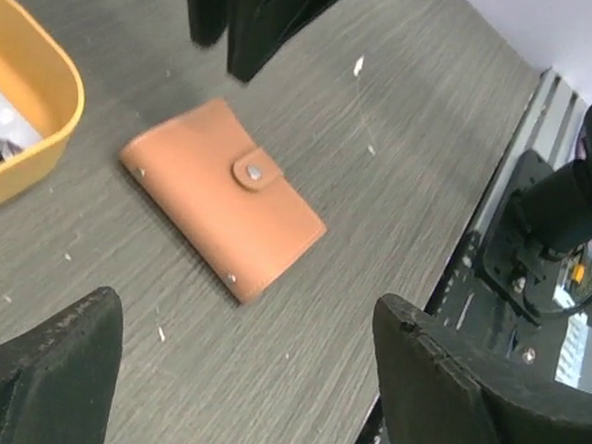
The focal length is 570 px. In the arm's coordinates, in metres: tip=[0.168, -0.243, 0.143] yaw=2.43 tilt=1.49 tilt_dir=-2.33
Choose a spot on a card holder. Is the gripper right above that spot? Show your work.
Card holder: pixel (211, 178)
Where the gripper would land: (103, 429)
Error right in the picture: about 0.032 m
Error up in the picture: about 0.130 m
Picture right, in the arm's axes = (cos(yaw), sin(yaw)) = (cos(2.43), sin(2.43)) = (-0.757, 0.653)
Picture up, in the arm's axes = (-sin(yaw), cos(yaw)) = (-0.653, -0.757)
Move = error right * picture right + error up * picture up = 0.032 * (-0.757, 0.653) + 0.130 * (-0.653, -0.757) = (-0.109, -0.078) m
New position = tip + move = (0.168, -0.243) + (-0.109, -0.078) = (0.059, -0.321) m
Length of the move = sqrt((-0.109)^2 + (-0.078)^2) = 0.134 m
Lined up (within 0.02 m)? 0.134 >= 0.02, so no
